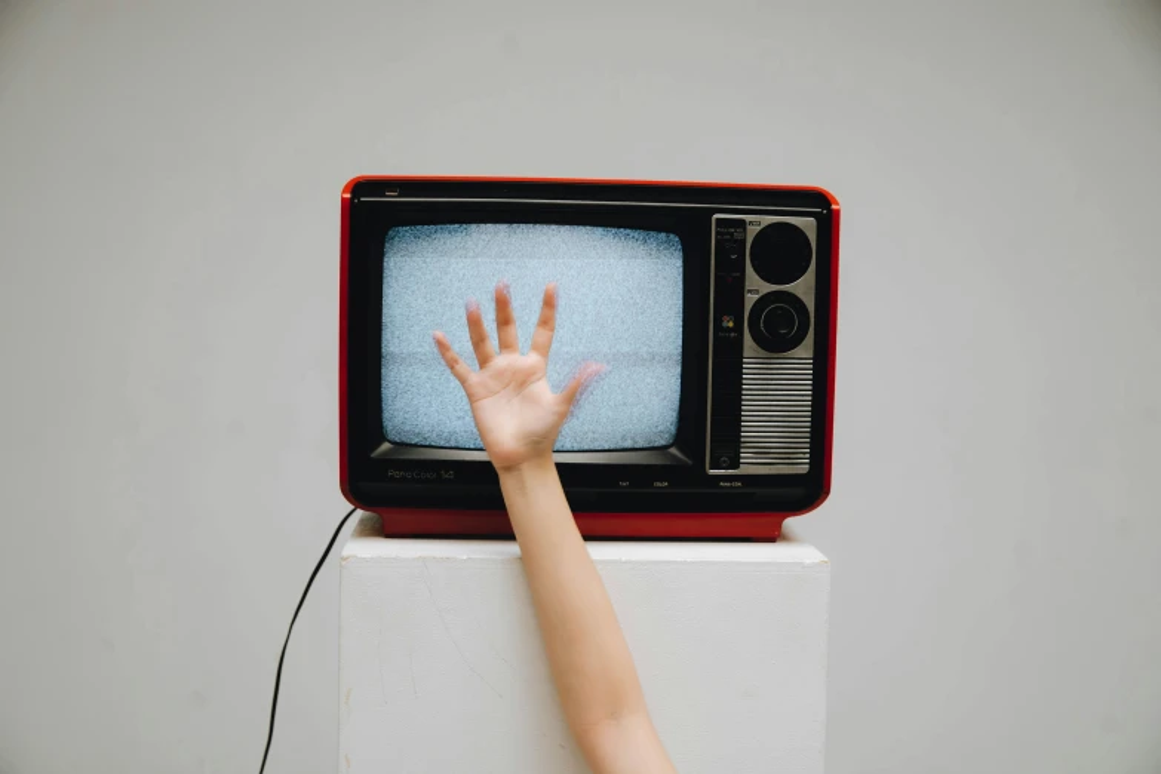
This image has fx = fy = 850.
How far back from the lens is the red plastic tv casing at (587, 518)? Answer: 81.4 centimeters
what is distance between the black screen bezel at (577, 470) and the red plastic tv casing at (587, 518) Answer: 5.4 centimeters
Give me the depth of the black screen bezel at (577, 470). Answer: 79.2 centimeters
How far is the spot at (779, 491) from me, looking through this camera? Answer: 80.7 centimeters
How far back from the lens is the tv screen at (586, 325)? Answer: 82.0 centimeters
